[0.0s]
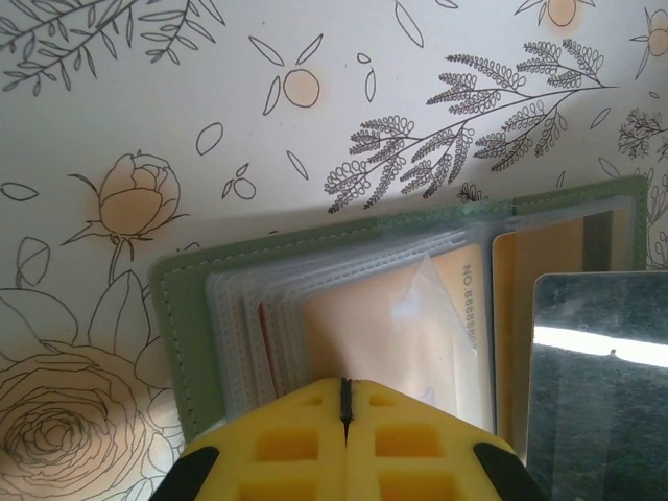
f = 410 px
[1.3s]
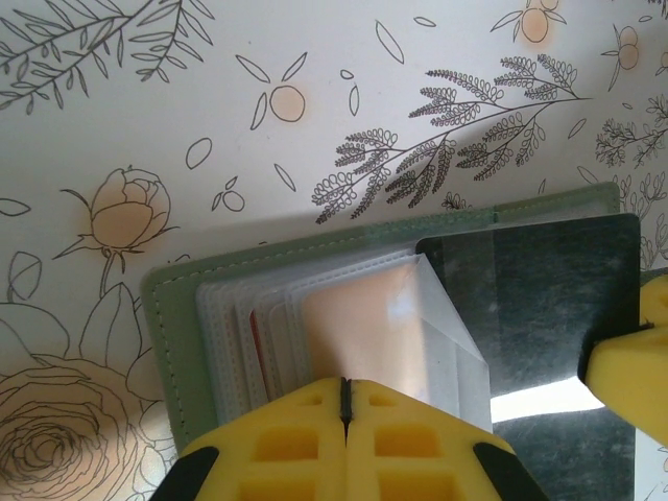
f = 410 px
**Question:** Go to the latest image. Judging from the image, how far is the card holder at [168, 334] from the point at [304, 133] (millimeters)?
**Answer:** 61mm

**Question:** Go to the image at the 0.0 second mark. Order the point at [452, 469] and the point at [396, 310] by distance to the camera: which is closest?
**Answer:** the point at [452, 469]

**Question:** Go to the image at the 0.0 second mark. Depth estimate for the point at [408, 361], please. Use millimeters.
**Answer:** 100mm

